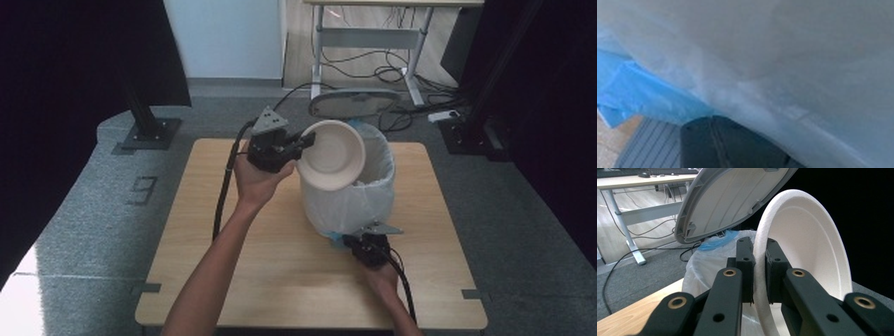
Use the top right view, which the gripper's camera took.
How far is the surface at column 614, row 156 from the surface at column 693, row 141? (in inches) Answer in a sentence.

The estimated distance from the surface at column 693, row 141 to the surface at column 614, row 156 is 2.2 inches.

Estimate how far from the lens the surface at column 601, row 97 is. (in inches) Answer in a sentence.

From the lens, the surface at column 601, row 97 is about 4.0 inches away.

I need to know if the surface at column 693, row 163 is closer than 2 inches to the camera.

No.

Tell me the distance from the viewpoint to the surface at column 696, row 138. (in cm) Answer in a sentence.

Along the camera's viewing axis, the surface at column 696, row 138 is 9.2 centimeters out.

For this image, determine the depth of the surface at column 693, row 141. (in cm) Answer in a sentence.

The camera is separated from the surface at column 693, row 141 by 9.0 centimeters.

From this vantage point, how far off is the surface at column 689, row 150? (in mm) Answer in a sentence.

Along the camera's viewing axis, the surface at column 689, row 150 is 86 millimeters out.

